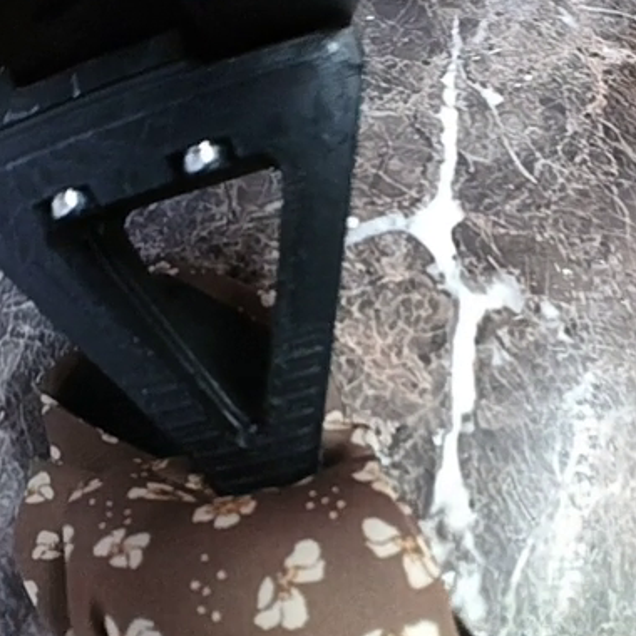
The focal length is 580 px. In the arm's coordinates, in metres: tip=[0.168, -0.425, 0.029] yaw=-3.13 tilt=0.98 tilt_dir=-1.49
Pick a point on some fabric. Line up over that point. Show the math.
Fabric: at (166, 583)
Spot straight below the gripper: (287, 589)
Offset right in the picture ≈ -0.014 m
Offset up in the picture ≈ -0.001 m
Picture right, in the arm's axes = (cos(yaw), sin(yaw)) = (cos(-3.13), sin(-3.13)) = (-1.000, -0.012)
Picture up, in the arm's axes = (-sin(yaw), cos(yaw)) = (0.012, -1.000)
Move = offset right * picture right + offset up * picture up = -0.014 * (-1.000, -0.012) + (-0.001) * (0.012, -1.000) = (0.014, 0.001) m
Goal = tip + move = (0.168, -0.425) + (0.014, 0.001) = (0.182, -0.424) m
Length of the move = sqrt(0.014^2 + 0.001^2) = 0.014 m
Lined up already (within 0.02 m)? 0.014 < 0.02, so yes
